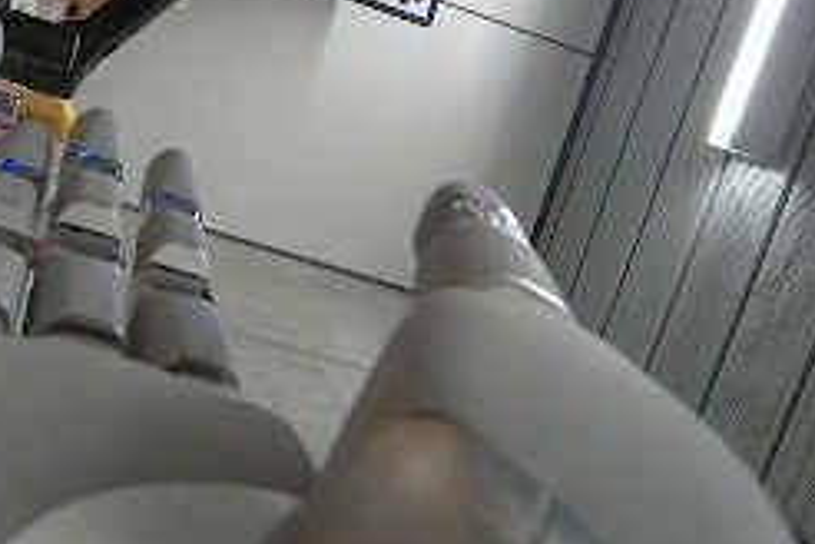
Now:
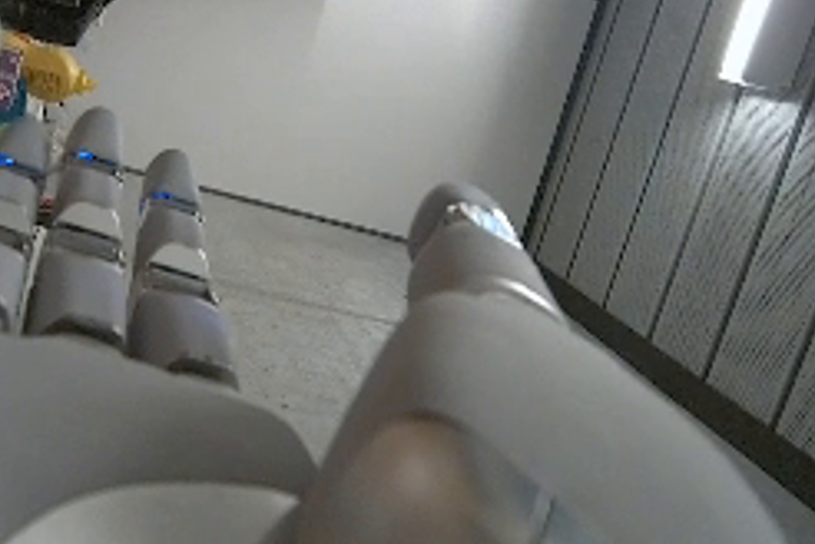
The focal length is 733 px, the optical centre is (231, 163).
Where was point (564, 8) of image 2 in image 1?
[561, 62]
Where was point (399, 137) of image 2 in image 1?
[395, 183]
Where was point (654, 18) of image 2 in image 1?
[648, 77]
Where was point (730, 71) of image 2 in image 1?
[721, 134]
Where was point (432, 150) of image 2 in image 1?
[427, 198]
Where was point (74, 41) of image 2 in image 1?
[69, 94]
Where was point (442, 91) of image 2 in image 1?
[438, 139]
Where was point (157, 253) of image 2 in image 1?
on the gripper
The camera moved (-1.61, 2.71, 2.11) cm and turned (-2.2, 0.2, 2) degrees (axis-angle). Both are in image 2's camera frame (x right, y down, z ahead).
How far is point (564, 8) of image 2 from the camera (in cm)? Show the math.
Match in image 1: (561, 62)
Lens distortion: small, but non-square pixels can throw off triangulation
Depth ≈ 231.3 cm
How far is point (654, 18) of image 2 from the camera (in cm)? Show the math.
Match in image 1: (648, 77)
Lens distortion: small, but non-square pixels can throw off triangulation
Depth ≈ 207.9 cm
